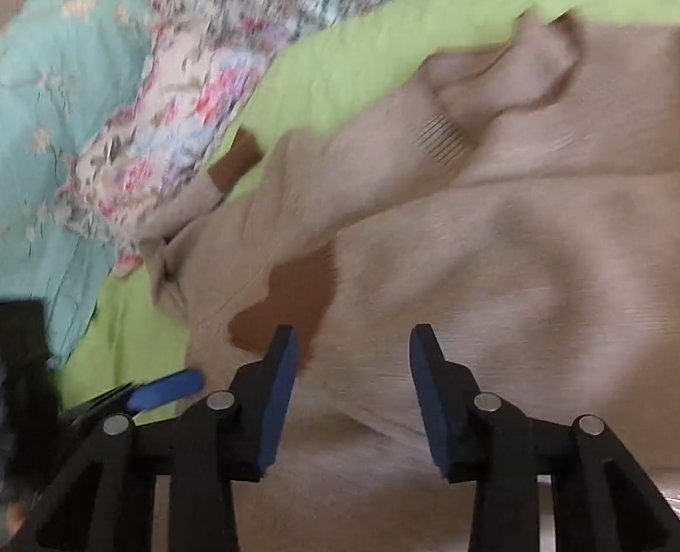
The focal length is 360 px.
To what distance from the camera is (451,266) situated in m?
0.160

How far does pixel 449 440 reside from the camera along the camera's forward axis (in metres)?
0.073

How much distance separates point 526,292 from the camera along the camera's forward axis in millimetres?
136

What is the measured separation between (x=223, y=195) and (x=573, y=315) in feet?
1.209

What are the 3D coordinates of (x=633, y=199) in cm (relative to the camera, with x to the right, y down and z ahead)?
(13.1, -3.1, 11.9)

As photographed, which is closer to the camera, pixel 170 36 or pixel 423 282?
pixel 423 282

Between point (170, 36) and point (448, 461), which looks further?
point (170, 36)

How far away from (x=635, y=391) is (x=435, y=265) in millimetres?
107

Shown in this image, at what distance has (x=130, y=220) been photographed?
0.522 meters

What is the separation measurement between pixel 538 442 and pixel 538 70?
0.706 feet

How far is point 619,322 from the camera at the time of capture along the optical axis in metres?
0.108

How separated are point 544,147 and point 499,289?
3.20 inches

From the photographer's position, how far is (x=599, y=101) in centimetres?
14.2

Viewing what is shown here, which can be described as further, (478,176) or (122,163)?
(122,163)

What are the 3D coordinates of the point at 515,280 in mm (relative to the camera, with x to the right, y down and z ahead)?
(74, 3, 140)

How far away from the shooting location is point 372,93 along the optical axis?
0.287 m

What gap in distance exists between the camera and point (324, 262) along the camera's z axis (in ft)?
0.691

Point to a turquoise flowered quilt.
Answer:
(6, 121)
